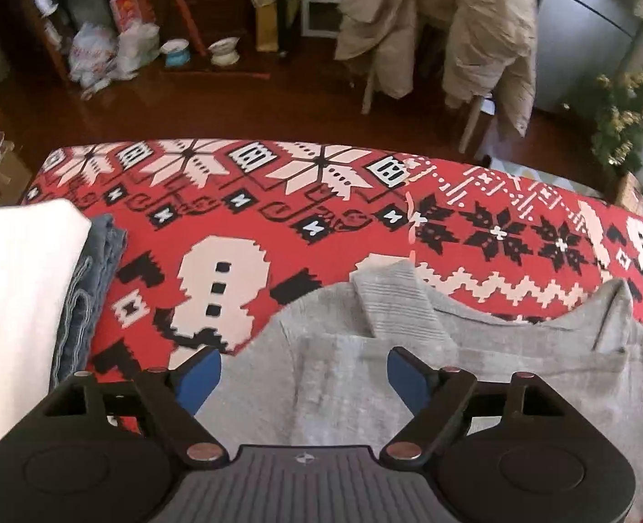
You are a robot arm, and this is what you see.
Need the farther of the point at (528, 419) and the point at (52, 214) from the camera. the point at (52, 214)
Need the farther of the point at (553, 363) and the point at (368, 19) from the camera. the point at (368, 19)
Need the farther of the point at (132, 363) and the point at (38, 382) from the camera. the point at (132, 363)
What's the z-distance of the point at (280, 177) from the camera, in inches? 11.7in
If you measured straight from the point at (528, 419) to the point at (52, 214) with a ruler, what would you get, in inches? 10.9in
